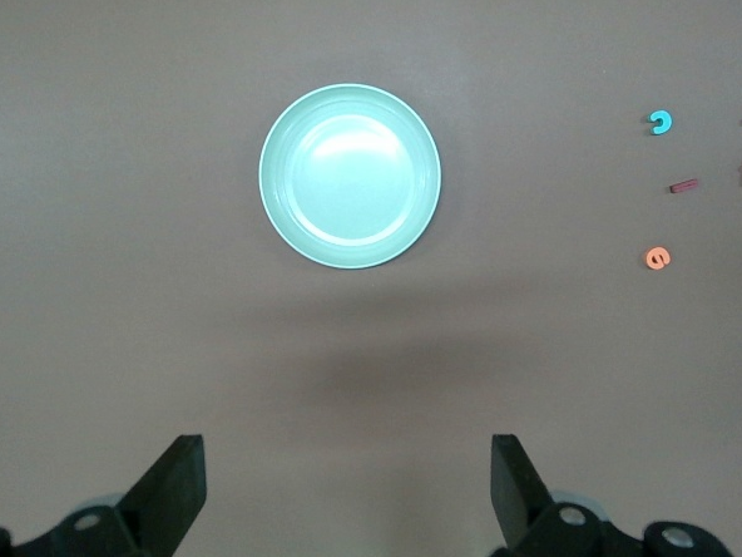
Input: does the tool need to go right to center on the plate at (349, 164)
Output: No.
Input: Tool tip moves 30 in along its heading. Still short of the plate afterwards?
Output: No.
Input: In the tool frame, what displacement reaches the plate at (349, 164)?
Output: Left 1.0 in, up 5.3 in, forward 15.3 in.
